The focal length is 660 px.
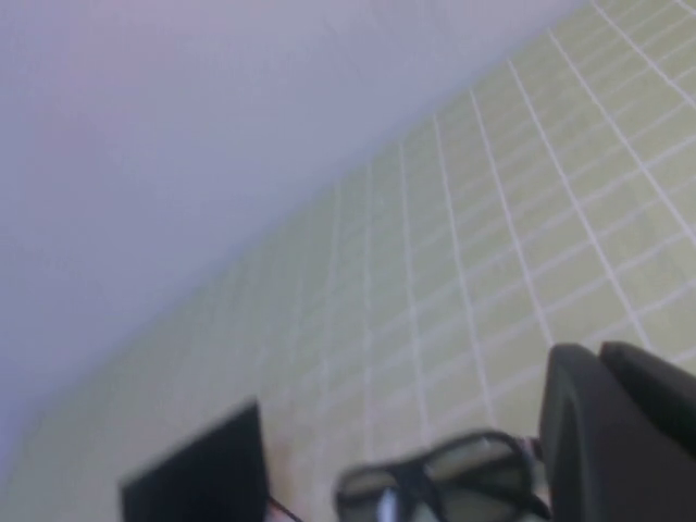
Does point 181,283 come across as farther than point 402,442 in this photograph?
Yes

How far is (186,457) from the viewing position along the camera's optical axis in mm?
523

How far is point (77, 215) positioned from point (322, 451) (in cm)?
49.7

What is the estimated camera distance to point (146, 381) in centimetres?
81.1

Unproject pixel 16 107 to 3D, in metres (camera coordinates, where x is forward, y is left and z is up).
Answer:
(0.726, 0.359, 0.183)

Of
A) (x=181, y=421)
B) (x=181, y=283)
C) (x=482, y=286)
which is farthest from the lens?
(x=181, y=283)

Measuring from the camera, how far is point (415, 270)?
56.3cm

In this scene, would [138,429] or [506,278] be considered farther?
[138,429]

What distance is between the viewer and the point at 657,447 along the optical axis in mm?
83

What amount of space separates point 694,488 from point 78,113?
77.1 cm

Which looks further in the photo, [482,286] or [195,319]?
[195,319]

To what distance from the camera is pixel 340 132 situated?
2.580ft

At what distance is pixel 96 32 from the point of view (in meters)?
0.690

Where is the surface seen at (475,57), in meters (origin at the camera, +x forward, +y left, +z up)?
(0.749, -0.146, 0.246)

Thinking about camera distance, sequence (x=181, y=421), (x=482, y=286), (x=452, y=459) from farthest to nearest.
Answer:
1. (x=181, y=421)
2. (x=482, y=286)
3. (x=452, y=459)

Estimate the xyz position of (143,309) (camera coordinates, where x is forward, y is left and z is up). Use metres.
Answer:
(0.907, 0.278, -0.047)

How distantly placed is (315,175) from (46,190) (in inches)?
12.59

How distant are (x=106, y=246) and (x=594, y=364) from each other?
0.816m

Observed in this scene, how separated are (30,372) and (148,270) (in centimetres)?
25.0

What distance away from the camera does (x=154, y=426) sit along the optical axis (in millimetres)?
711

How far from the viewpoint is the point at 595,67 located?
60.4 cm

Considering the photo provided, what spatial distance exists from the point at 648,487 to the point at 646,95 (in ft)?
1.696

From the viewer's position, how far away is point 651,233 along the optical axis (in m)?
0.412
